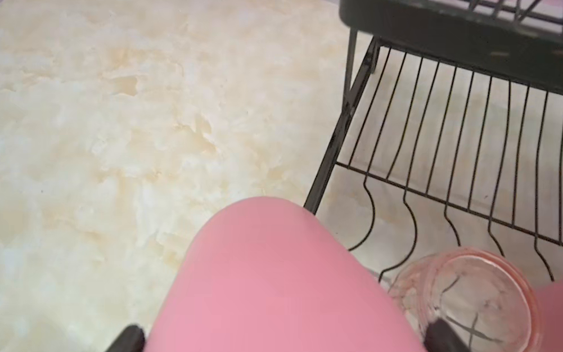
**Question:** The spot at (41, 111) to the spot at (172, 326), how far in m? A rough figure will do.
**Answer:** 0.44 metres

**Question:** The spot at (454, 293) to the spot at (421, 35), how far in m? A rough figure will do.
**Answer:** 0.15 metres

**Question:** The spot at (121, 54) to the spot at (193, 78), how far in m? A rough figure will do.
**Answer:** 0.11 metres

**Question:** does the spot at (454, 293) sit closer to the lens than the spot at (41, 111) does
Write 1 for yes and 0 for no.
**Answer:** 1

**Question:** is the spot at (421, 35) more distant from the lens than the spot at (172, 326)
Write 1 for yes and 0 for no.
**Answer:** 1

**Question:** What is the depth value of the spot at (121, 54) in m? A rough figure will do.
**Answer:** 0.46 metres

**Question:** What is the distance between the camera and the spot at (10, 185) in m? A rough figure will do.
**Answer:** 0.39 metres

**Question:** Find the distance between the spot at (193, 78) and the camera. Report lengths in m. A rough figure will do.
**Answer:** 0.44 metres

